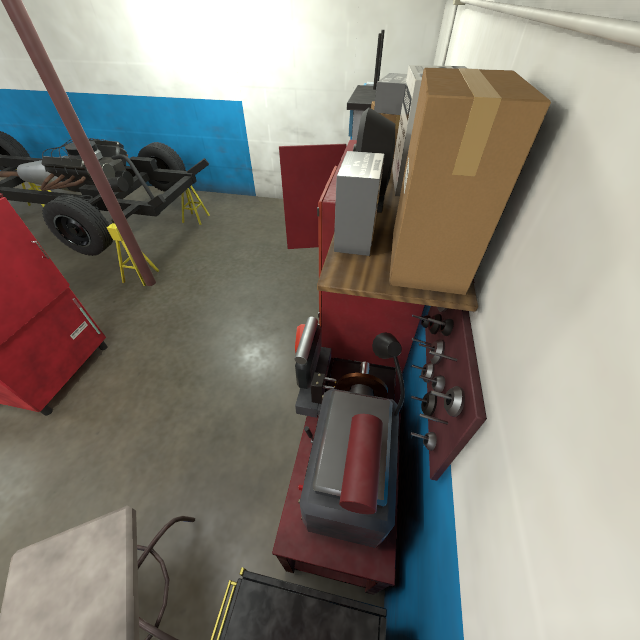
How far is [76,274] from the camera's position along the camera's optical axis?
3598mm

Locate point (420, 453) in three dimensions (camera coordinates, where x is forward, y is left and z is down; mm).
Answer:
(1355, -429, 570)

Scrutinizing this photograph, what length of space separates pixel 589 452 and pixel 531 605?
0.274 metres

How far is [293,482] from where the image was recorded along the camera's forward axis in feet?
4.892

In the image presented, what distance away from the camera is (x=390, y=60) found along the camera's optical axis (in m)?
3.481

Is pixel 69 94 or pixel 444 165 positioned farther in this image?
pixel 69 94

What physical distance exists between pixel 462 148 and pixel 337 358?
1.444 meters

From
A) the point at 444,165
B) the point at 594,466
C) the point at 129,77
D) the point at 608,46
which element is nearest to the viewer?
the point at 594,466

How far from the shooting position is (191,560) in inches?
70.60

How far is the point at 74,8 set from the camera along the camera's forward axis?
3729mm

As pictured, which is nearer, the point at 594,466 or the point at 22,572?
the point at 594,466

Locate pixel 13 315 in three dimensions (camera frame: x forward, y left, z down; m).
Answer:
(2.022, 1.951, -0.029)

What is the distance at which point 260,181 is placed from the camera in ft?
15.658

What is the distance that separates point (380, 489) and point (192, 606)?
4.544ft

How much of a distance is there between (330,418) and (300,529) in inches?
20.67

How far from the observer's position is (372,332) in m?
1.888

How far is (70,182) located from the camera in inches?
132.68

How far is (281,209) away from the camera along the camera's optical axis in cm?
466.1

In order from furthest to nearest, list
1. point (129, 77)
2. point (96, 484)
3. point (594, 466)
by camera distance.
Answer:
1. point (129, 77)
2. point (96, 484)
3. point (594, 466)

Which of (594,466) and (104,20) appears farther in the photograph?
(104,20)

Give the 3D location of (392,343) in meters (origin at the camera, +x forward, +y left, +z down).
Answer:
(1.188, -0.271, 0.088)

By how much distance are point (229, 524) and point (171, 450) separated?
26.13 inches

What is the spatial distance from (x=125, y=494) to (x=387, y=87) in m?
2.729
